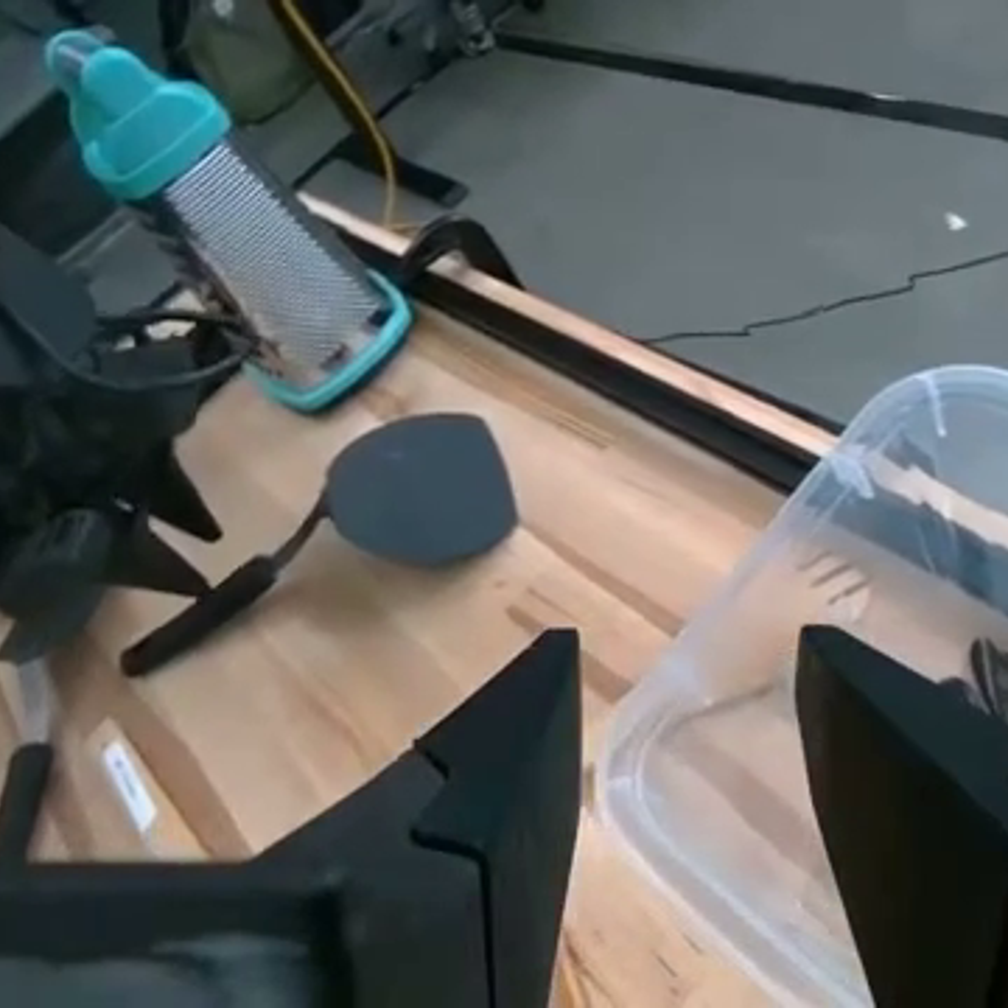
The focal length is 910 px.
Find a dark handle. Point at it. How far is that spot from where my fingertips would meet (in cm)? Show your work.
Where the fingertips would meet: pixel (703, 658), depth ~ 10.9 cm
Dark handle: pixel (247, 583), depth ~ 56.9 cm
Forward = object depth - fingertip depth = 56.9 - 10.9 = 46.0 cm
Right of the fingertips ~ -24.2 cm
Down from the fingertips ~ 3.2 cm
Straight-line distance = sqrt(forward**2 + right**2 + down**2) = sqrt(46.0**2 + (-24.2)**2 + 3.2**2) = 52.1 cm
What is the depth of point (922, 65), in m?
2.228
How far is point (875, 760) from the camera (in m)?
0.081
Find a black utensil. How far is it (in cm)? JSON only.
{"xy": [415, 502], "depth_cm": 54.8}
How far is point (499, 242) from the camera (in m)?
2.450
